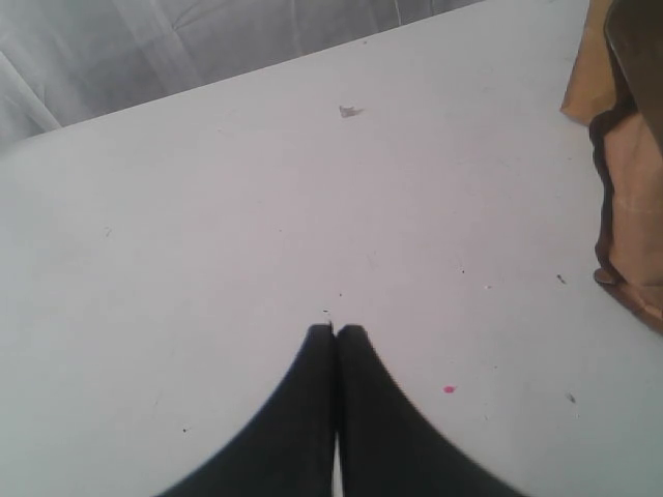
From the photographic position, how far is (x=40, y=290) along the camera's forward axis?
1.369 feet

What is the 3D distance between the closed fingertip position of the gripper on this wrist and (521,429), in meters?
0.155

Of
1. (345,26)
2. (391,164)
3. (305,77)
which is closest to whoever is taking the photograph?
(391,164)

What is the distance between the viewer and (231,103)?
0.623 meters

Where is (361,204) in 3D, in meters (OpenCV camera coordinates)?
(0.024, -0.016, 0.394)

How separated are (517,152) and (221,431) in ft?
0.942

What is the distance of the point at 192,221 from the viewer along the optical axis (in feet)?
1.433

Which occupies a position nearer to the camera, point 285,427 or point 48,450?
point 285,427

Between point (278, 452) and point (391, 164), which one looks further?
point (391, 164)

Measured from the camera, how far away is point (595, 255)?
29.9 centimetres

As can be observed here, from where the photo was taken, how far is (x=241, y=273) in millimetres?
366

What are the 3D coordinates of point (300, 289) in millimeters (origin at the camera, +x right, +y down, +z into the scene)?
(-19, 42, 338)

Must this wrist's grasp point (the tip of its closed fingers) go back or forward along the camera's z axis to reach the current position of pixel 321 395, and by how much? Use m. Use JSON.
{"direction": "back", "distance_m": 0.034}

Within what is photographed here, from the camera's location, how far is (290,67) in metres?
0.659

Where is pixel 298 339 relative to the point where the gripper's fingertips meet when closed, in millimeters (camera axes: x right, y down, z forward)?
(-20, 36, 187)

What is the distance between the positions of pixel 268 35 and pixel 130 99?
0.775ft

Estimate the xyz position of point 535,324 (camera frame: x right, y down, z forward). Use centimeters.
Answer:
(11.0, 5.3, 27.3)

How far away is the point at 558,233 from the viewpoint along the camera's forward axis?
319 mm

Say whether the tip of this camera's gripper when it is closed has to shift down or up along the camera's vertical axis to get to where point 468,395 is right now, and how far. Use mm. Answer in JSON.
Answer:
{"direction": "down", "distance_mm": 51}

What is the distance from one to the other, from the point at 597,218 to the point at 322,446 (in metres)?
0.302

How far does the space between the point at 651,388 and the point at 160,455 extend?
0.242 meters

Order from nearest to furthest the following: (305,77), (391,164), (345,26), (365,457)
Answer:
(365,457) < (391,164) < (305,77) < (345,26)

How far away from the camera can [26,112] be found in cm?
78.6

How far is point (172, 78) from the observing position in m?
0.759

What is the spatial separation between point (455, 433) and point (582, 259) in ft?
0.432

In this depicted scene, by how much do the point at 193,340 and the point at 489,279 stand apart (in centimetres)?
18.9
